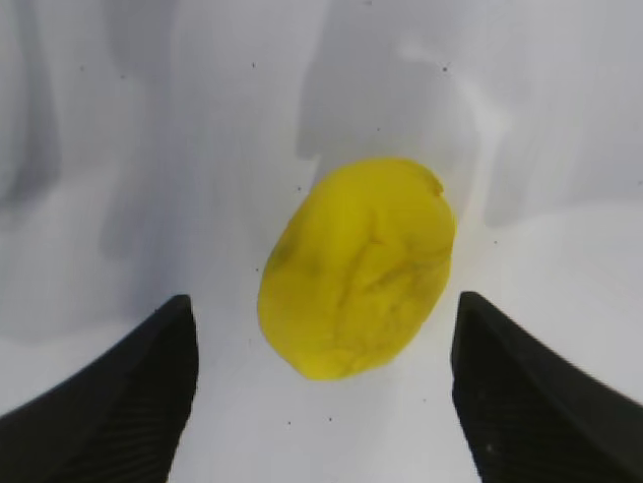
### Compared with point (347, 465), is point (530, 239) farther from the camera?
Options: No | Yes
No

### Compared with point (90, 379), is point (588, 353) farther from the camera?
Options: No | Yes
Yes

### Compared with point (4, 296), is point (561, 133) farther from the camera?
Options: No | Yes
No

### is the camera less than 10 inches away from point (251, 329)
Options: No | Yes
Yes

### What's the 3D distance point (4, 296) to point (347, 465)?
Options: 7.0 inches | 4.0 inches | 1.3 inches | 2.3 inches
7.0 inches

### What's the straight distance from point (251, 329) over to point (588, 353)?
Options: 2.3 inches | 4.6 inches
4.6 inches

